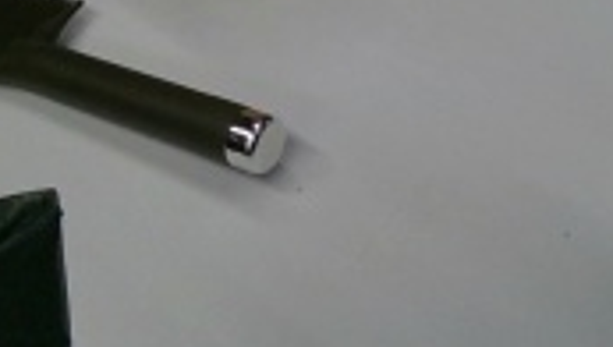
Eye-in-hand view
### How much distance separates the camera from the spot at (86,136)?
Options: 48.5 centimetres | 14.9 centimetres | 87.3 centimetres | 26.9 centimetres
26.9 centimetres

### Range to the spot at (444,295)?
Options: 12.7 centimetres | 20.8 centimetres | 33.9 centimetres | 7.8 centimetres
20.8 centimetres

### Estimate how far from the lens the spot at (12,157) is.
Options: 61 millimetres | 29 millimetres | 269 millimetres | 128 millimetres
269 millimetres

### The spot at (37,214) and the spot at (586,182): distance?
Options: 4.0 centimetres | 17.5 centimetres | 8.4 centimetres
17.5 centimetres

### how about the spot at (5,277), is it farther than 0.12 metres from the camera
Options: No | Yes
No

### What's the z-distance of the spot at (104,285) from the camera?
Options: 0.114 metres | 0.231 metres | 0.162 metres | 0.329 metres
0.231 metres

